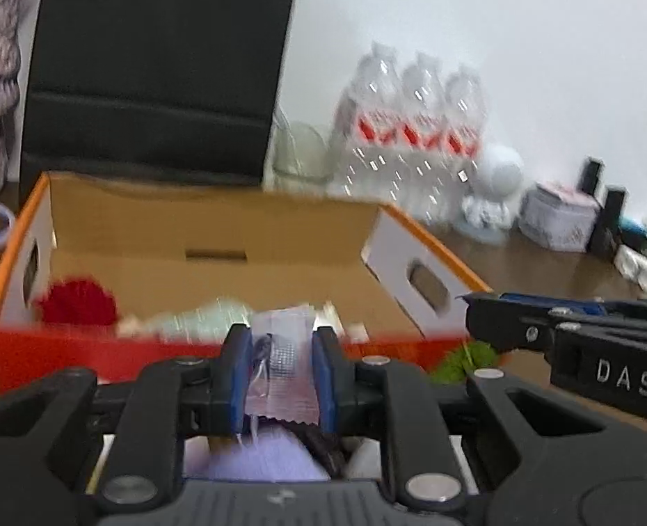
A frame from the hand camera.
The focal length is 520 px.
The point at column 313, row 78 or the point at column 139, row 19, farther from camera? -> The point at column 313, row 78
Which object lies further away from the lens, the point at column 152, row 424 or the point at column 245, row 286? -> The point at column 245, row 286
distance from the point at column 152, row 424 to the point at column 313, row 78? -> 59.1 cm
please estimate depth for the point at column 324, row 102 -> 63.0 cm
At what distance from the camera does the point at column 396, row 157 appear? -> 63.3 cm
